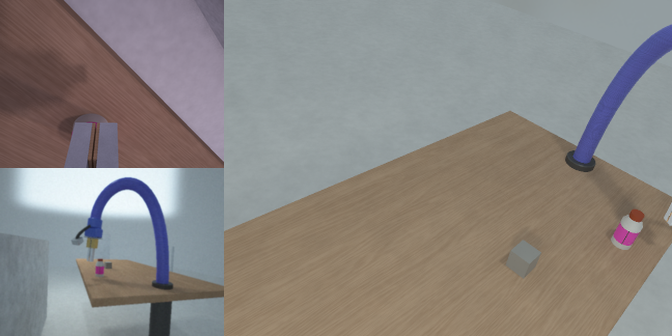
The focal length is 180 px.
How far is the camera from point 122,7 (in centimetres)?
80.3

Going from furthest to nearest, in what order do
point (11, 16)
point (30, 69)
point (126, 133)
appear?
point (126, 133) > point (30, 69) > point (11, 16)

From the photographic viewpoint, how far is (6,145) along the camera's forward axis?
241 mm

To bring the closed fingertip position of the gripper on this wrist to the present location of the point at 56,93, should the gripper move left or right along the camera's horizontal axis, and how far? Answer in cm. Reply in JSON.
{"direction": "left", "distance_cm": 5.3}

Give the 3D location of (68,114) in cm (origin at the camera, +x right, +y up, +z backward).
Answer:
(-5.5, -3.8, -22.1)

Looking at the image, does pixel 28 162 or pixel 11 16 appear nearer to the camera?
pixel 11 16

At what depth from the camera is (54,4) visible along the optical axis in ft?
0.51

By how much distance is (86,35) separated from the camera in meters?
0.17

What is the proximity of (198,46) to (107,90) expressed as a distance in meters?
0.89

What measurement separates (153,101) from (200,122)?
1.19m

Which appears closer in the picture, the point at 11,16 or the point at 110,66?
the point at 11,16

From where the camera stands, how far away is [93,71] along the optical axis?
0.19 metres

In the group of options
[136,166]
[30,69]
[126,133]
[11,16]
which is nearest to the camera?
[11,16]

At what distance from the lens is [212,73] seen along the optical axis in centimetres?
102.8

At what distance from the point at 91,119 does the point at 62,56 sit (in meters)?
0.08

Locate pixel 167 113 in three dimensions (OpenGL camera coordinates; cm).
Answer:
(7.4, -3.8, -23.3)

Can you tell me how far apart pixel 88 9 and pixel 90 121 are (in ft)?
2.30

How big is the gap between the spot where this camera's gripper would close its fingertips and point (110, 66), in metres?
0.09

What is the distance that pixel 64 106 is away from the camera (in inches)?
8.43

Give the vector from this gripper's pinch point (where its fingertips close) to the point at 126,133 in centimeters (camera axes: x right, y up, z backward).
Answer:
(3.1, -3.5, -12.7)

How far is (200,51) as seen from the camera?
94.7 centimetres

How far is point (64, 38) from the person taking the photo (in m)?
0.17

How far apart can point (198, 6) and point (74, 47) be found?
84.6 cm

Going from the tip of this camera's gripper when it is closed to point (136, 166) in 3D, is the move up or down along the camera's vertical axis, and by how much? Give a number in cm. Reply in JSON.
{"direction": "down", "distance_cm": 10.0}

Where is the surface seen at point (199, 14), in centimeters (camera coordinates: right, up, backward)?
(41.8, 33.4, -84.5)

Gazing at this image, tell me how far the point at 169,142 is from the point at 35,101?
19.7cm

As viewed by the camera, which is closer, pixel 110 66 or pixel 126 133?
pixel 110 66
